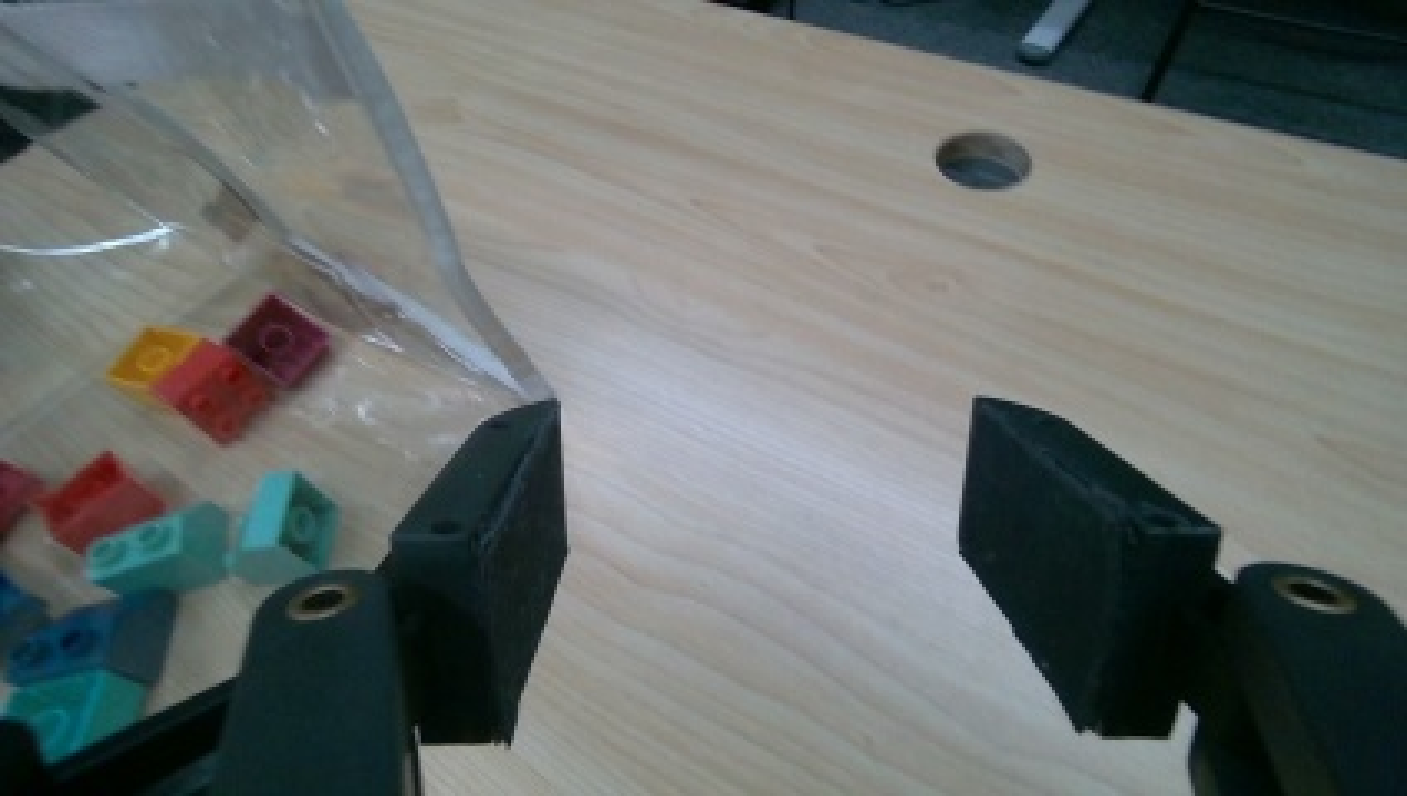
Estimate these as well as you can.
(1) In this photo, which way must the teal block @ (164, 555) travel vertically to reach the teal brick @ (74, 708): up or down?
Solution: Down
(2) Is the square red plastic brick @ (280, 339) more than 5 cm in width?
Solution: No
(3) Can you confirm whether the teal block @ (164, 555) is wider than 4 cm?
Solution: No
